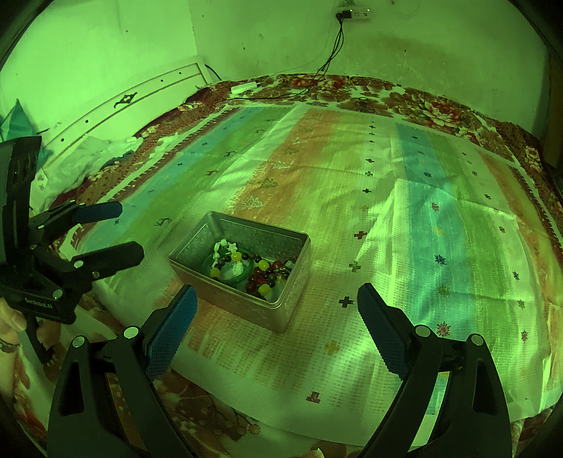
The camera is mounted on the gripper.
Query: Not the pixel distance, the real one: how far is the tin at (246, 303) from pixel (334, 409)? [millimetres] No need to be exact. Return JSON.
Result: {"result_mm": 139}
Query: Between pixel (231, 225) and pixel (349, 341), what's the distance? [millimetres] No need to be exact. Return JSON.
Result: {"result_mm": 197}
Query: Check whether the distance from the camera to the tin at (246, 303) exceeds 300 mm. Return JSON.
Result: {"result": false}
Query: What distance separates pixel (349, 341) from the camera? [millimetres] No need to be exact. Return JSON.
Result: {"result_mm": 194}
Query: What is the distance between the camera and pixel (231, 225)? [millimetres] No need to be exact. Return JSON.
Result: {"result_mm": 274}
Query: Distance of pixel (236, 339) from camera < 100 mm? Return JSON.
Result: {"result": false}
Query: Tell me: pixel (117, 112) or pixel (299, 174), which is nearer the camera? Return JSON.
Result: {"result": "pixel (299, 174)"}
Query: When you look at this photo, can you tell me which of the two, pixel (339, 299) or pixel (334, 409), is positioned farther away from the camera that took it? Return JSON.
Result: {"result": "pixel (339, 299)"}
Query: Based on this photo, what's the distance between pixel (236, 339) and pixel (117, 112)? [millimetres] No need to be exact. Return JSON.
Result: {"result_mm": 1109}
